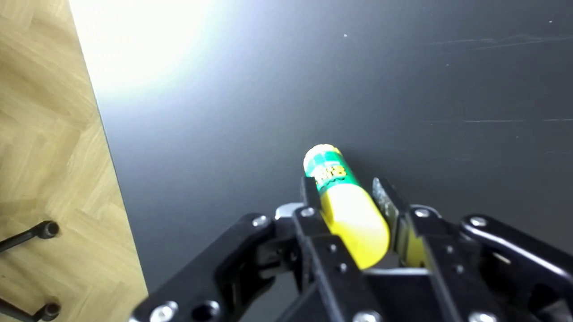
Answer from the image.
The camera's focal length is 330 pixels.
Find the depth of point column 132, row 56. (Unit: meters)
0.254
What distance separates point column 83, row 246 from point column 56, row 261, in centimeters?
14.1
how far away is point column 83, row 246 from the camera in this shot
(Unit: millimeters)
1211
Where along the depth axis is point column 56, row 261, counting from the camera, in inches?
48.8
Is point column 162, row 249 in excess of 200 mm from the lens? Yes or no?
yes
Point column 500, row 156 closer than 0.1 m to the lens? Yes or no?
no
